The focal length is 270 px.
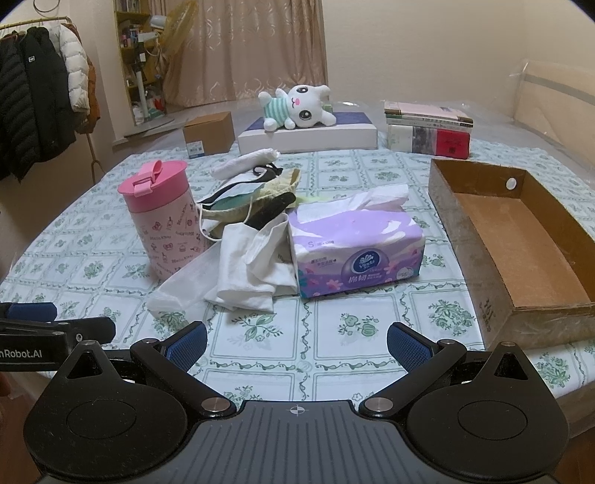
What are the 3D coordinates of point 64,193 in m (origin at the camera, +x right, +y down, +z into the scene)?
(-1.344, -0.368, 1.165)

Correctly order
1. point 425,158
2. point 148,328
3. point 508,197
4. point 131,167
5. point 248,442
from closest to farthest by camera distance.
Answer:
point 248,442, point 148,328, point 508,197, point 425,158, point 131,167

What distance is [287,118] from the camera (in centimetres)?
63.8

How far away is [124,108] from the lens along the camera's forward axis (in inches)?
59.46

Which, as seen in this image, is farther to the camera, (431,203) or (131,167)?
(131,167)

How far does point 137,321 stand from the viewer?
284 millimetres

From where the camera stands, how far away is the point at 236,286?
259 mm

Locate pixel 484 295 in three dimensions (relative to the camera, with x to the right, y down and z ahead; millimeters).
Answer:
(183, 36, 225)

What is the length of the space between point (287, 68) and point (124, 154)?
4.536ft

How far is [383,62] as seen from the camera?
1.163m

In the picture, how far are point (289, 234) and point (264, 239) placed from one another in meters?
0.027

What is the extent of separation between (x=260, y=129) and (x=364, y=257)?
1.857ft

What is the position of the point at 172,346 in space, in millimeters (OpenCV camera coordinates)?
(-46, 33, 93)

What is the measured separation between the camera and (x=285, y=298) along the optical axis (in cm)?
29.4

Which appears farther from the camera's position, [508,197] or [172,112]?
[172,112]

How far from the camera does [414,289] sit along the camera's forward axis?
28.1 centimetres

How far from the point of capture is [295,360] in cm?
23.8

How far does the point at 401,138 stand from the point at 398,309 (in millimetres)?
528

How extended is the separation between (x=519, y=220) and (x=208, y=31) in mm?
2417

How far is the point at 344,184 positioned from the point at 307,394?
39.0 centimetres

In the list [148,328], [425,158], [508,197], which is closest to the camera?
[148,328]

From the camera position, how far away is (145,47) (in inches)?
49.78

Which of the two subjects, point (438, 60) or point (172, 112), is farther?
point (172, 112)
